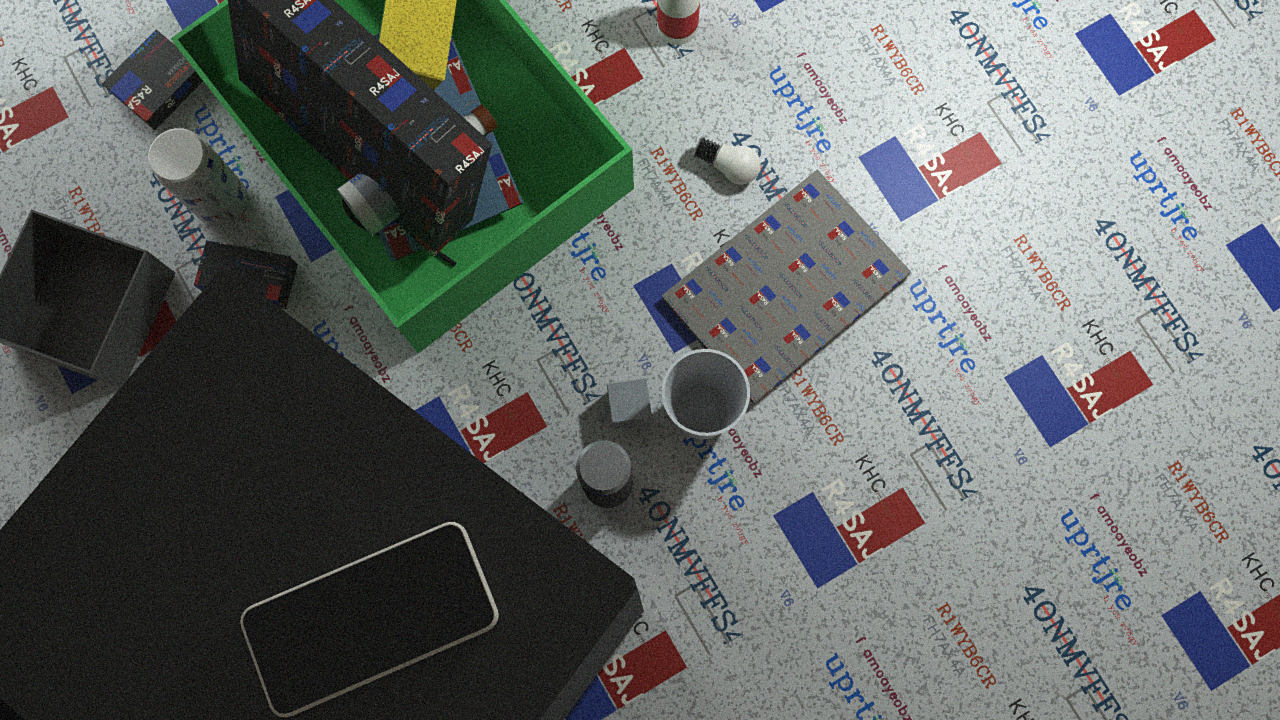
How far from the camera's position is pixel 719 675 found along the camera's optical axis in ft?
4.432

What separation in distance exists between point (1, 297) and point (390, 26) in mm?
497

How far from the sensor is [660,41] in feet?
4.917

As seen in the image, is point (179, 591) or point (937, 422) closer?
point (179, 591)

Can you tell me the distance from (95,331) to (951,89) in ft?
3.233

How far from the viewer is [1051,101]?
1479mm

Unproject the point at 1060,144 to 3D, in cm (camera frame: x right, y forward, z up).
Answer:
(47.0, 146.8, 24.1)

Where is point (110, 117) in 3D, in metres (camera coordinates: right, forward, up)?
(-0.599, 1.486, 0.274)

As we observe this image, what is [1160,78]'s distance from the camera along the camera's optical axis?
148.4 cm

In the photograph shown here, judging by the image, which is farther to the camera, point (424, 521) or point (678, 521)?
point (678, 521)

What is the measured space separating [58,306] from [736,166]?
756 mm

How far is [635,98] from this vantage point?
1.484 m

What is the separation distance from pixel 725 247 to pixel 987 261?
0.947 ft

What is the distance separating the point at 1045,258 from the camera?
1441 mm

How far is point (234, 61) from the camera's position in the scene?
4.848 ft

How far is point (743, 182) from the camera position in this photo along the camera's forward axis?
1.438 metres

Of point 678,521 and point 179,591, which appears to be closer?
point 179,591
